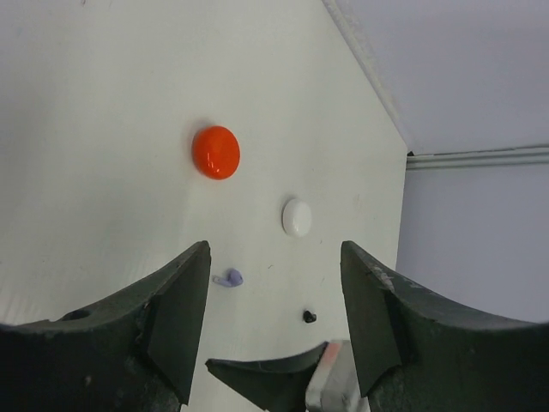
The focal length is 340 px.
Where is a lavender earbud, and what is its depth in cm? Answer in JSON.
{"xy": [233, 281], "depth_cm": 33.3}
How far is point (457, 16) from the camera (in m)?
0.478
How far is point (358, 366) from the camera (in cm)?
11.8
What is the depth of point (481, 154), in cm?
82.0
